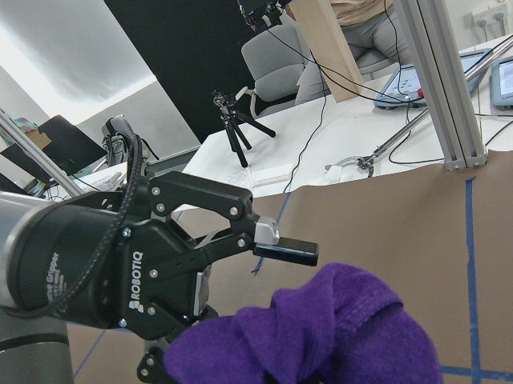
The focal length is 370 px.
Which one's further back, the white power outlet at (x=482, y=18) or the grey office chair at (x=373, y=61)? The white power outlet
